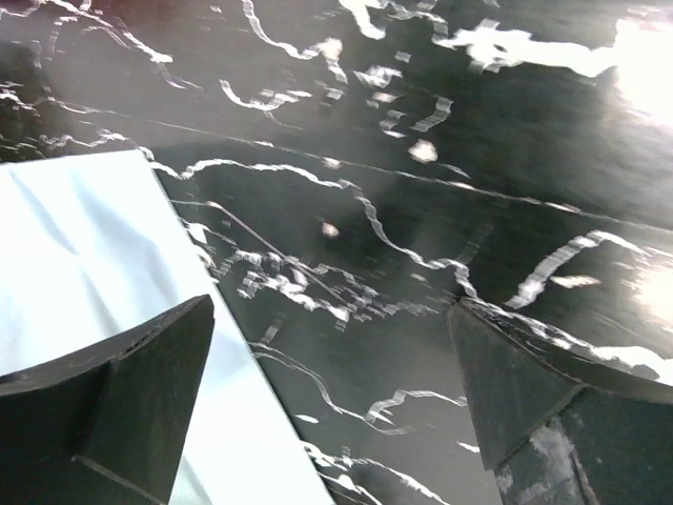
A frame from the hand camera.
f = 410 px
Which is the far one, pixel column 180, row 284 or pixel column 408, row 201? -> Pixel column 180, row 284
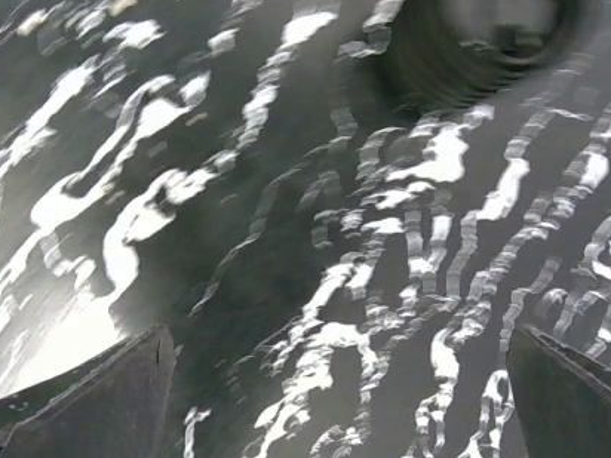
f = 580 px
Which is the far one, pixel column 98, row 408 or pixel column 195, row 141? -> Pixel column 195, row 141
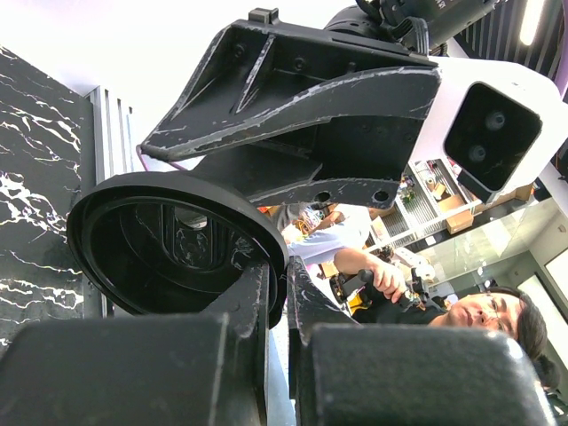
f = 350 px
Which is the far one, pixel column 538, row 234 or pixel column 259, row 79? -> Pixel column 538, row 234
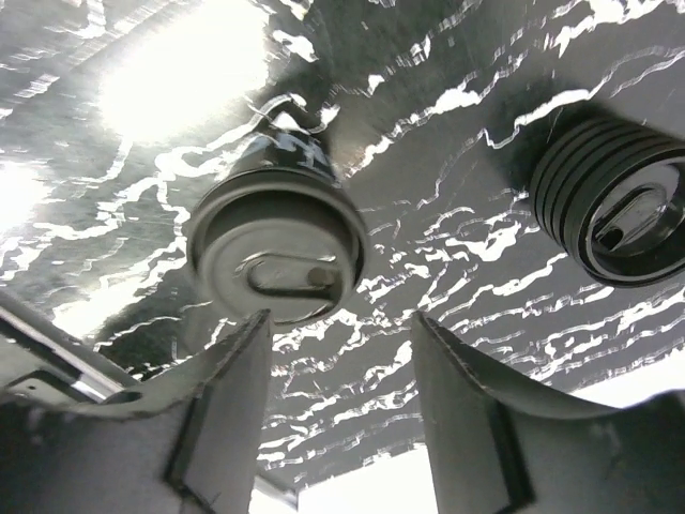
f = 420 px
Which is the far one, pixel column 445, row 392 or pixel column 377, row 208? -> Pixel column 377, row 208
